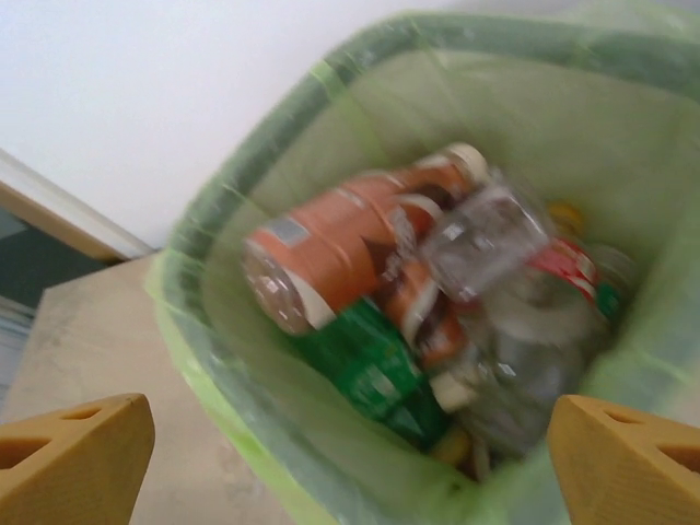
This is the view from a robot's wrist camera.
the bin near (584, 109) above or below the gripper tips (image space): Above
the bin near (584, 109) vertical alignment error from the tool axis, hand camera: Up 4.0 cm
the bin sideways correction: Right 12.9 cm
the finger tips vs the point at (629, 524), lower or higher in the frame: Higher
